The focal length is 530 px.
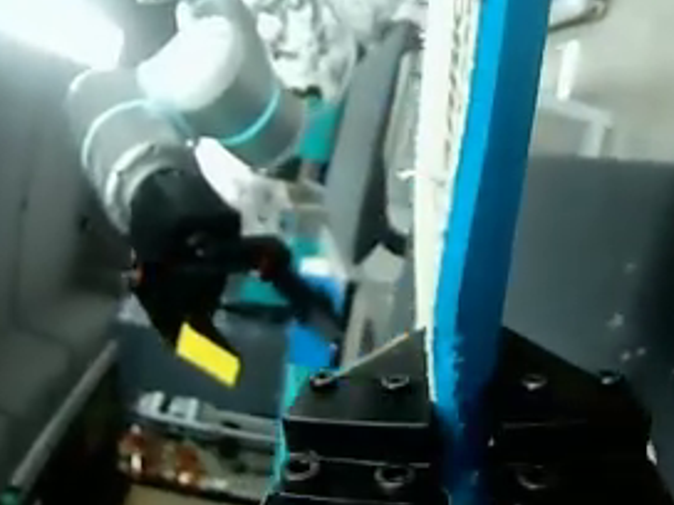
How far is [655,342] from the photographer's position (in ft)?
0.89

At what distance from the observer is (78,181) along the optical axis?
483.5cm

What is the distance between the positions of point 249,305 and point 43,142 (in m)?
2.96

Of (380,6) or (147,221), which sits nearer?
(147,221)

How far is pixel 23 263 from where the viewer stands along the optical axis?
13.130 ft

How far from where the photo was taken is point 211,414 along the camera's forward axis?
160.91 inches

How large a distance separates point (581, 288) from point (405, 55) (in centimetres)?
113.8

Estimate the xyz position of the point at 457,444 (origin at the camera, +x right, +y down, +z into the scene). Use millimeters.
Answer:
(19, 33, 84)

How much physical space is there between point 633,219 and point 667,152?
1.10m

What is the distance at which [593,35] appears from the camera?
159.3 cm

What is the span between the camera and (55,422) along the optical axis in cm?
405.5

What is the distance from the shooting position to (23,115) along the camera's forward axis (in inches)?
135.98

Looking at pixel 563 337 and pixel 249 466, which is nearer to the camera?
pixel 563 337

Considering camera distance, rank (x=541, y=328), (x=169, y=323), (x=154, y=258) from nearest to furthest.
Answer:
(x=169, y=323) → (x=154, y=258) → (x=541, y=328)

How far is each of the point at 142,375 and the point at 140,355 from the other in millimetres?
89

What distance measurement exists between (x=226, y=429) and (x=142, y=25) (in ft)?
12.31

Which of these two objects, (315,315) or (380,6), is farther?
(380,6)

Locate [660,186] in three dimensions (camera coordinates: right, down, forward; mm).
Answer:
(204, -36, 287)

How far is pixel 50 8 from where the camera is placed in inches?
86.24

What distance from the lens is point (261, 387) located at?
2.00 m

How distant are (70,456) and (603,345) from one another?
17.022 feet

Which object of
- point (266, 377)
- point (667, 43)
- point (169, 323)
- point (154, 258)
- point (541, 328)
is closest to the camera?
point (169, 323)

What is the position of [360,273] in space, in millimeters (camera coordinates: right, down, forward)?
(69, 63, 1563)
